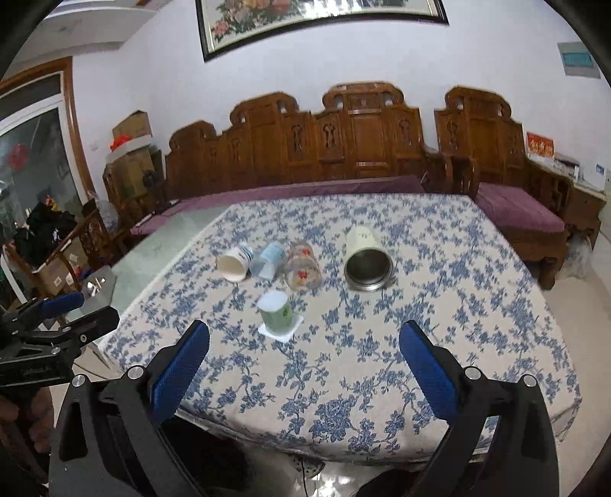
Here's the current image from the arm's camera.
- Find the distance between the point at (x=246, y=160) and the camera.
- Around 159.0 cm.
- nearer the camera? the point at (x=175, y=239) or the point at (x=475, y=155)
- the point at (x=175, y=239)
- For the point at (x=375, y=68) and the point at (x=473, y=285), whose distance to the camera is larger?
- The point at (x=375, y=68), by depth.
- Is the point at (x=435, y=146) more in the foreground than the point at (x=448, y=299)? (Y/N)
- N
- What is the Euclidean distance between the point at (x=448, y=299) and the point at (x=175, y=239)?
- approx 90.1 cm
- Estimate how far the point at (x=473, y=285) lies from the point at (x=475, y=155) in the physical scene.
- About 127.0 cm, straight-line.
